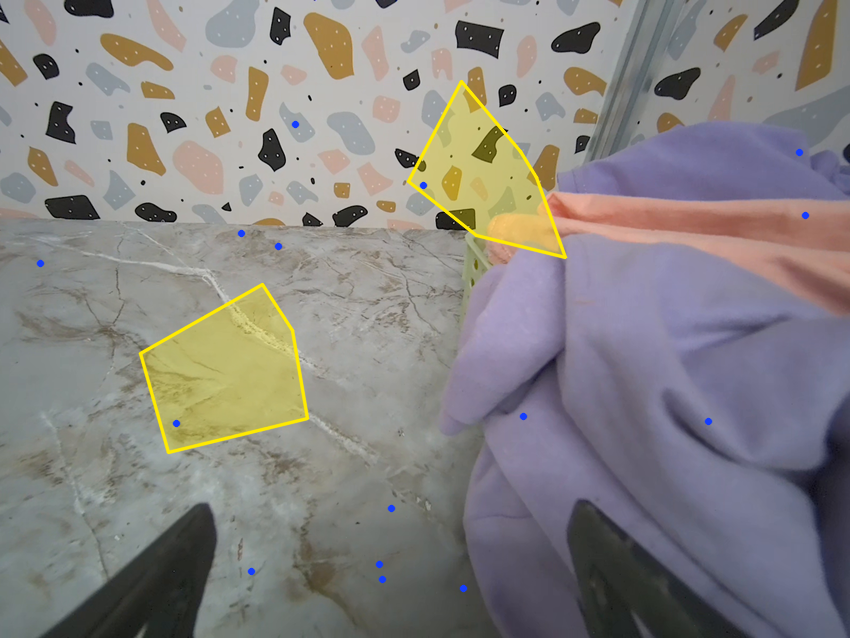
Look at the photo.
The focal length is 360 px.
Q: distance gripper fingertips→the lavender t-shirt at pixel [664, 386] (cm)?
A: Approximately 7.9cm
